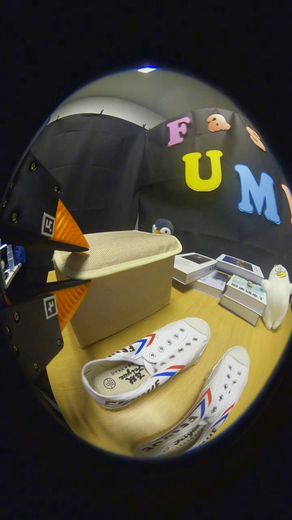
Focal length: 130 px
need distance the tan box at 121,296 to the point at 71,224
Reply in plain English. The direct distance between the tan box at 121,296 and the point at 71,224 works out to 0.132 m.
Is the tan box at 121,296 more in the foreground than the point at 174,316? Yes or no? yes
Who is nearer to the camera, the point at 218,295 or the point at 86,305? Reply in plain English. Of the point at 218,295 and the point at 86,305, the camera is closer to the point at 86,305.
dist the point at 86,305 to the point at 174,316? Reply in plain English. The point at 86,305 and the point at 174,316 are 0.226 m apart.
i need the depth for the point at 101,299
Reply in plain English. Looking through the camera, the point at 101,299 is about 0.175 m away.
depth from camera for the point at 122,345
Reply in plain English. The distance between the lens and the point at 122,345 is 0.207 m.
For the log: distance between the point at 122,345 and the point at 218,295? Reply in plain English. The point at 122,345 and the point at 218,295 sit about 0.337 m from each other.
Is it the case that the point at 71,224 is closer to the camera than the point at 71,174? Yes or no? yes
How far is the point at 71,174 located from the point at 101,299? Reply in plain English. A straight line from the point at 71,174 to the point at 101,299 would be 0.981 m long.
